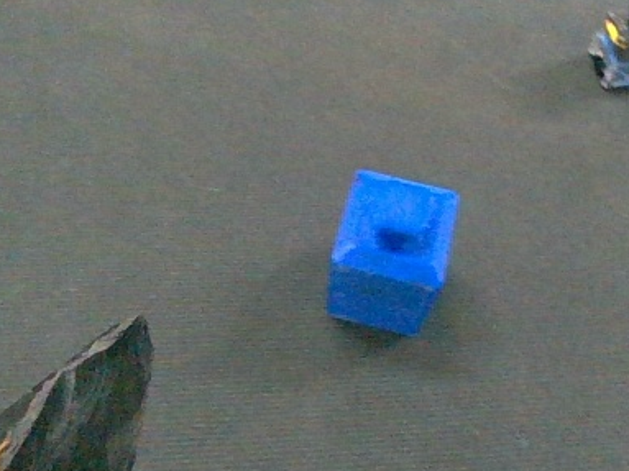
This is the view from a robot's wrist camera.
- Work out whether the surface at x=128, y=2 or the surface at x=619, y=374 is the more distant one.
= surface at x=128, y=2
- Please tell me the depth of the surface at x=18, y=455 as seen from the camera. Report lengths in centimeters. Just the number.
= 7.4
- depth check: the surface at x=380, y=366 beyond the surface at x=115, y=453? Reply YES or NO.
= YES.
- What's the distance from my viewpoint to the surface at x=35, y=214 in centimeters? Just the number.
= 36.1
